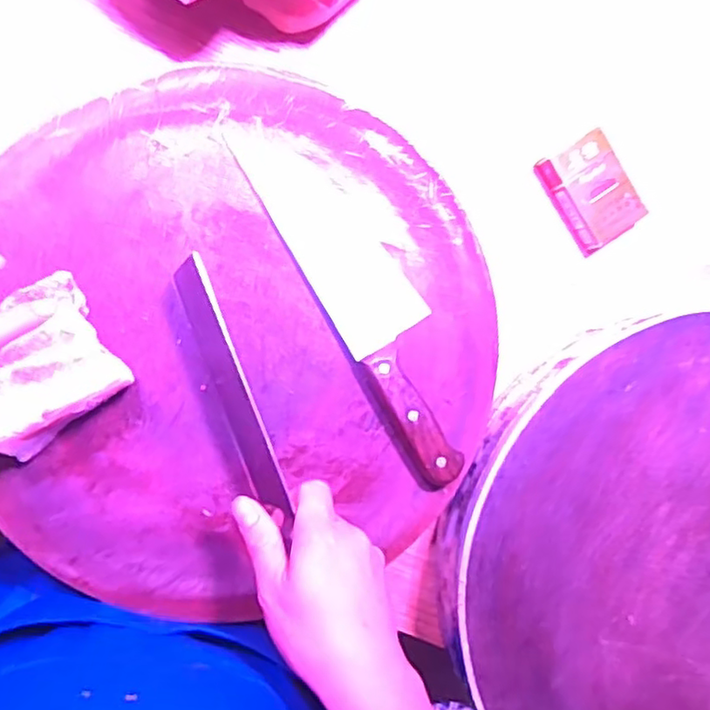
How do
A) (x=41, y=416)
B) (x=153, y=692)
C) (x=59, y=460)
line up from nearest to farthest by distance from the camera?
(x=153, y=692) < (x=41, y=416) < (x=59, y=460)

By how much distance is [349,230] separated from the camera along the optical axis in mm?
479

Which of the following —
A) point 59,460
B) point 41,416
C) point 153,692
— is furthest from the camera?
point 59,460

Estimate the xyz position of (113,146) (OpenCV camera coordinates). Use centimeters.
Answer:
(-17.0, -14.7, 44.8)

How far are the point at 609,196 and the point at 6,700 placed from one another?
529mm

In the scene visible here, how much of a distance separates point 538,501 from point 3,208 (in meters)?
0.426

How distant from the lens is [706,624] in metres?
0.495

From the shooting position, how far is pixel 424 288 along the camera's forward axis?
1.593 ft

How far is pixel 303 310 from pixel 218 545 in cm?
18.1

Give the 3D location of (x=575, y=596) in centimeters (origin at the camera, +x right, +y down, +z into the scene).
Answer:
(16.1, 17.6, 46.5)

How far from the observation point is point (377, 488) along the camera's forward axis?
481 mm

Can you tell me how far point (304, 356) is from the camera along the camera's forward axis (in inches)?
18.62

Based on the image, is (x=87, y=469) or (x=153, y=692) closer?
(x=153, y=692)

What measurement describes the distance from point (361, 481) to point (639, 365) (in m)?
0.225

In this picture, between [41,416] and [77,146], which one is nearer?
[41,416]

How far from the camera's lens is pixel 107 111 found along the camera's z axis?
446 mm

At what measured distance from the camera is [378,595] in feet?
1.219

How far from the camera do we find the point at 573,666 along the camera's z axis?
460 millimetres

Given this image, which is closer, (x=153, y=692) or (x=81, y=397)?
(x=153, y=692)

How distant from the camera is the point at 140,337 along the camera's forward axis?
1.492ft

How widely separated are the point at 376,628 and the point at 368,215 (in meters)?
0.287

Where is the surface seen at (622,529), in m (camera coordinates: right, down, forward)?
(0.200, 0.130, 0.474)

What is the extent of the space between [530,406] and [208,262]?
0.257m
